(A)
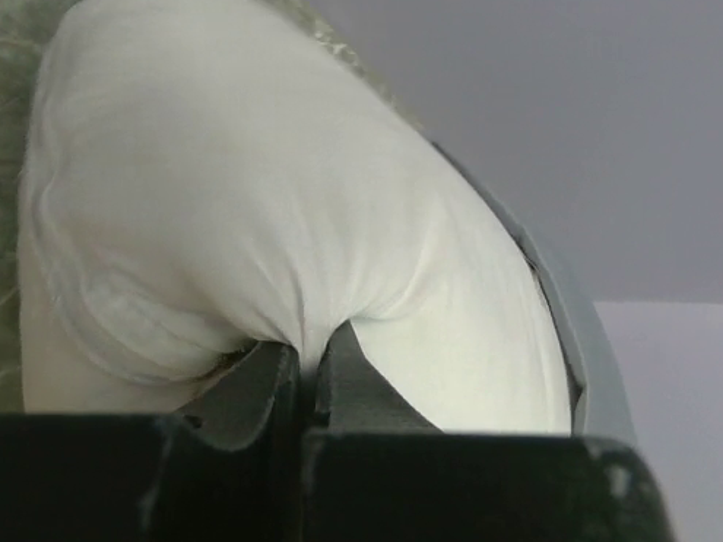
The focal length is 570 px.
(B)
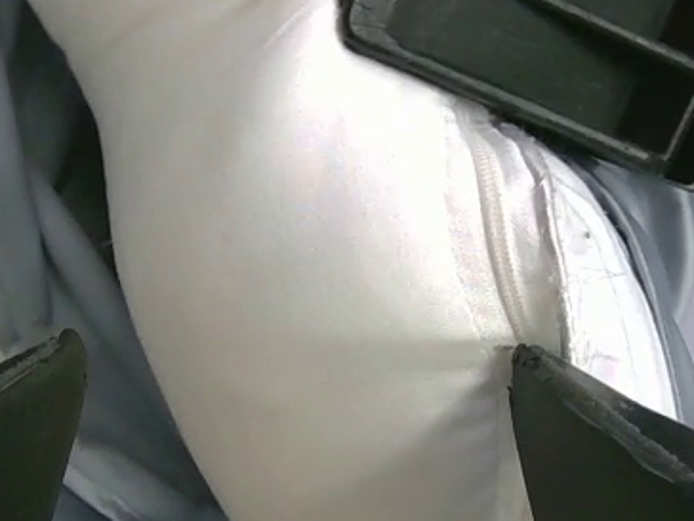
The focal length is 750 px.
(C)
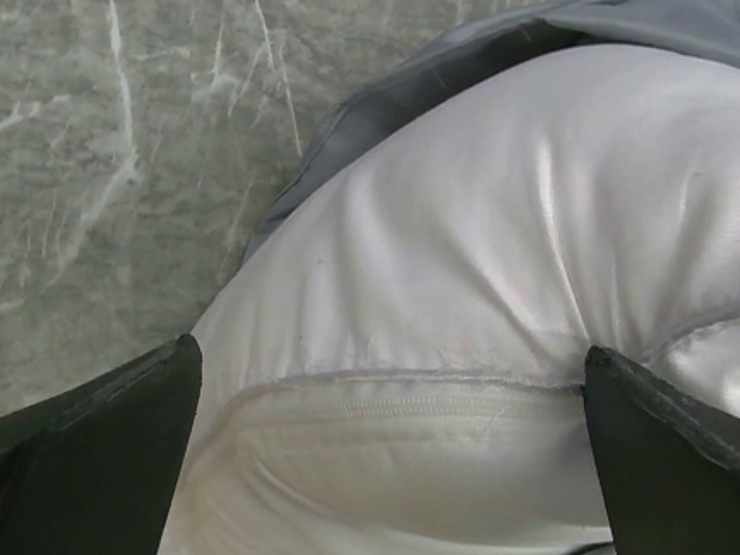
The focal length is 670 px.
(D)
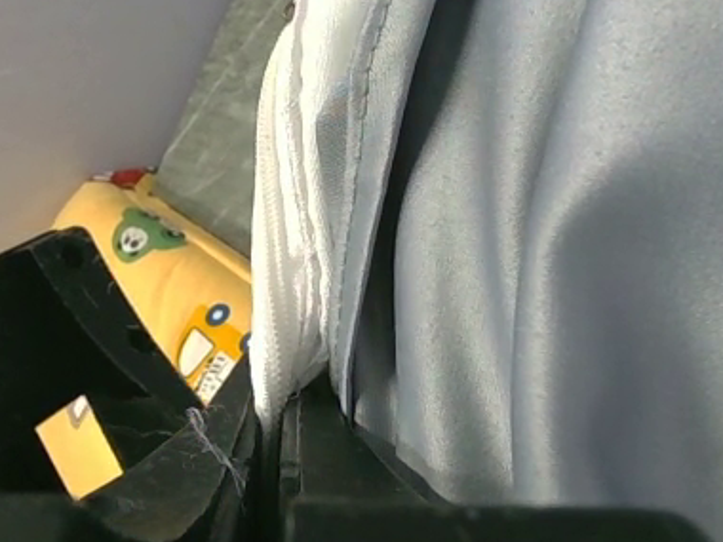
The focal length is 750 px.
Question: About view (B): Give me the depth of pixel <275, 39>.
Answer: Looks like 14.5 centimetres.

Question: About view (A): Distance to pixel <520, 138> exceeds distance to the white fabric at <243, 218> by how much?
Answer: Pixel <520, 138> is farther by 48.7 centimetres.

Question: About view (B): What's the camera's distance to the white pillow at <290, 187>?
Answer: Looks like 14.5 centimetres.

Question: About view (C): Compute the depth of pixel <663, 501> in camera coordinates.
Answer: Depth: 9.9 centimetres.

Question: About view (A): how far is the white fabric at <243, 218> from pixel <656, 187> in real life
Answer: It comes to 63.7 centimetres.

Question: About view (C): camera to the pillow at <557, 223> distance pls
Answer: The depth is 14.9 centimetres.

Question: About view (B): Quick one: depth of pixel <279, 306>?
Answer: Its depth is about 14.9 centimetres.

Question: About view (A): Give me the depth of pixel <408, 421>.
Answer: I'd say 7.9 centimetres.

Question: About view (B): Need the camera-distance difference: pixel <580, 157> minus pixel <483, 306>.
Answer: About 2.8 centimetres further away.

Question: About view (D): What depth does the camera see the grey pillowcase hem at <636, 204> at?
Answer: The camera is 12.1 centimetres from the grey pillowcase hem at <636, 204>.

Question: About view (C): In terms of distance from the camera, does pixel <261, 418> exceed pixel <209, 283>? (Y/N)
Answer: N

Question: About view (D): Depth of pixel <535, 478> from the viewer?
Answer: The camera is 12.2 centimetres from pixel <535, 478>.

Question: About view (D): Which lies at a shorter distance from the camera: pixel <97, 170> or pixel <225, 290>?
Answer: That's pixel <225, 290>.

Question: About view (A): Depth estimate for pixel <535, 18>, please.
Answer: About 46.1 centimetres.

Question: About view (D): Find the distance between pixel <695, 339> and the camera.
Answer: Maybe 12.0 centimetres.

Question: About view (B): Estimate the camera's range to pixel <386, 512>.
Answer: Approximately 15.1 centimetres.

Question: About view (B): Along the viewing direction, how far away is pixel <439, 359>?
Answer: I'd say 14.2 centimetres.

